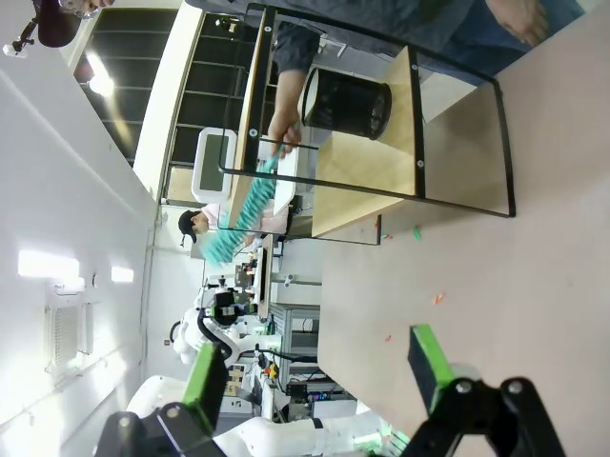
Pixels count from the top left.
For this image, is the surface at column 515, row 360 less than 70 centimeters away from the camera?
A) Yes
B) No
A)
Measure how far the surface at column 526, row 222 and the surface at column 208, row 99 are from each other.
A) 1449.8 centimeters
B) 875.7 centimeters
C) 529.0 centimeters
C)
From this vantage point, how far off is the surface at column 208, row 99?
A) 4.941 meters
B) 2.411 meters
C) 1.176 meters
A)
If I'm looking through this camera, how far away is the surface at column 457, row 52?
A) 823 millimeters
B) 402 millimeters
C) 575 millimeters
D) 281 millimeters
C)
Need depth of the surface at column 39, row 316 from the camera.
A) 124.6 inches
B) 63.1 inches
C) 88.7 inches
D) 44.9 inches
C)
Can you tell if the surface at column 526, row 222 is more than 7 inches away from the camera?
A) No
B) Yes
B)
